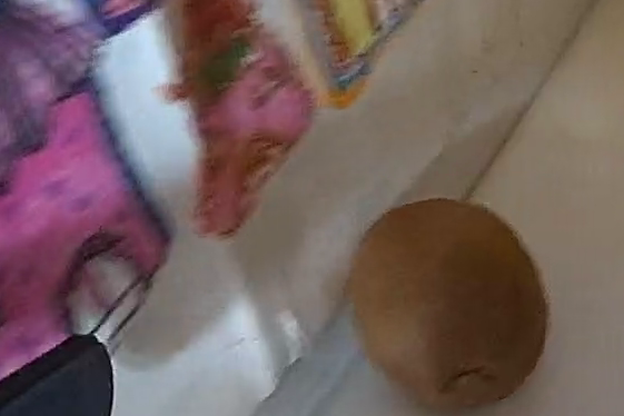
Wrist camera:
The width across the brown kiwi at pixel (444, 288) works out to 52 millimeters.
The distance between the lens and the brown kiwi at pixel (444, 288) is 208 millimeters.
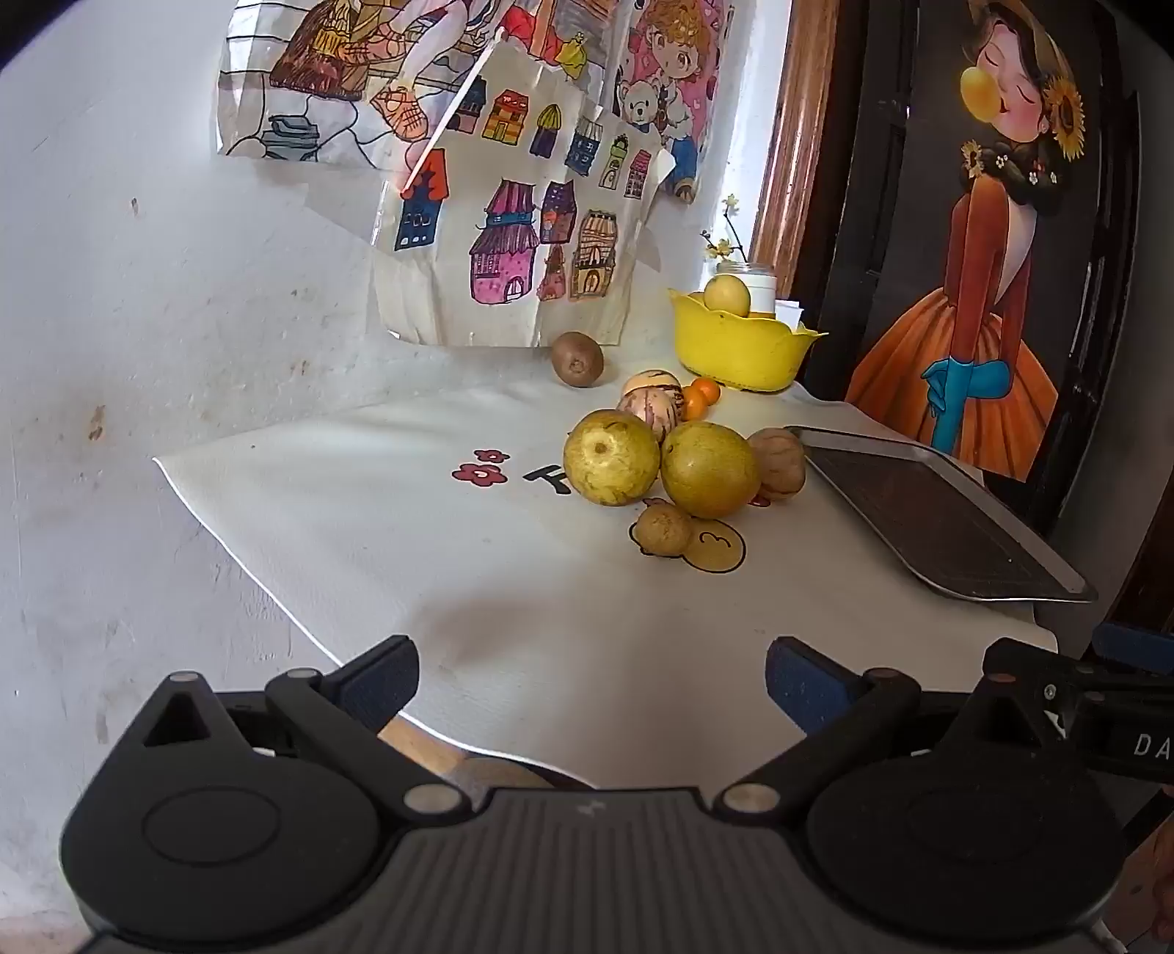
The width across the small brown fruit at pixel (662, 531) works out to 27 millimeters.
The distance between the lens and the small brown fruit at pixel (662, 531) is 256 millimeters.
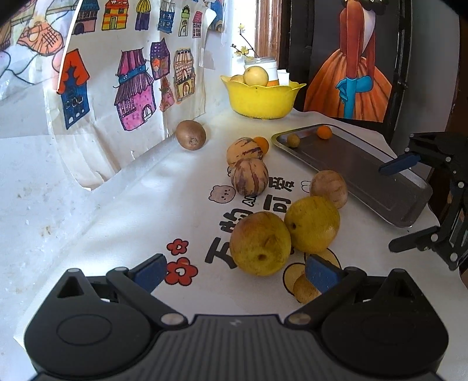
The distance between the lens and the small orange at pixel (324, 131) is 417 millimeters.
